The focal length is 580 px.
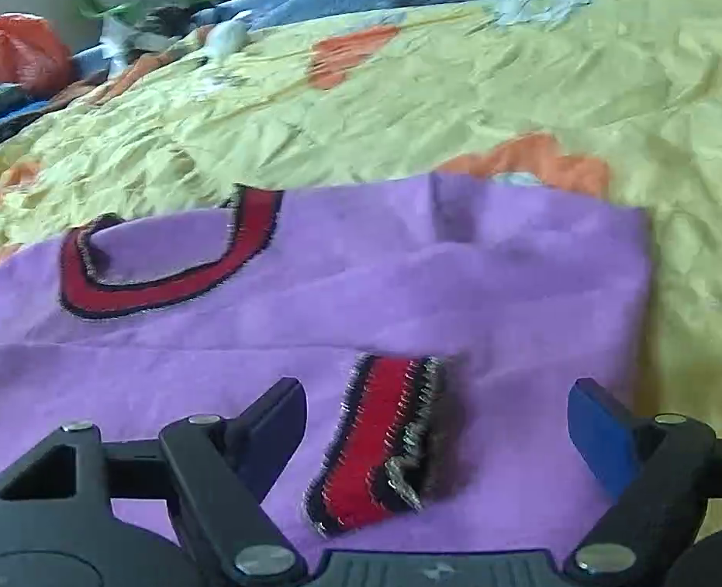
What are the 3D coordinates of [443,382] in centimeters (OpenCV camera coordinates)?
(2.7, 3.0, 19.0)

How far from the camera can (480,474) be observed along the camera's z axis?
16.3cm

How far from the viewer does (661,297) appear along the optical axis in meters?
0.190

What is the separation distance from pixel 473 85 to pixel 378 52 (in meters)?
0.151

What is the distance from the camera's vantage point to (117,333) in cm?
28.9

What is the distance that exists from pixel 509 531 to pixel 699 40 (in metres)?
0.364

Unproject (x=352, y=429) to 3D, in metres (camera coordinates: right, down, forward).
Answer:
(-0.003, 0.041, 0.174)

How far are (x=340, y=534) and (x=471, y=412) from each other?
57 mm

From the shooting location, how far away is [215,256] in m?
0.311

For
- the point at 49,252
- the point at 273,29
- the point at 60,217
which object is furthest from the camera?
the point at 273,29

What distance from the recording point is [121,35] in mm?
841

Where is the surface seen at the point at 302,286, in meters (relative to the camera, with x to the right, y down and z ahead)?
(-0.027, -0.003, 0.262)

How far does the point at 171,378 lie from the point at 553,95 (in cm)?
27.2

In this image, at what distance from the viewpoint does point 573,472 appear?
14.6 cm

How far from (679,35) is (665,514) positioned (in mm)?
403

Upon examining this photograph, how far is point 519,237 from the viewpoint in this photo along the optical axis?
0.761ft

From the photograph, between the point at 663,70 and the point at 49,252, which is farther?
the point at 49,252

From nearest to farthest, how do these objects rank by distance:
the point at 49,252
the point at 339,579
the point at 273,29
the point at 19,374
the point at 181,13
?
the point at 339,579 < the point at 19,374 < the point at 49,252 < the point at 273,29 < the point at 181,13

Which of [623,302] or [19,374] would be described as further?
[19,374]

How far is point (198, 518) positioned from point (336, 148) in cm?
33.0

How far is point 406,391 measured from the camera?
179mm

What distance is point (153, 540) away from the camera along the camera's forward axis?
0.061 metres

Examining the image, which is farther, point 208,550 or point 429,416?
point 429,416
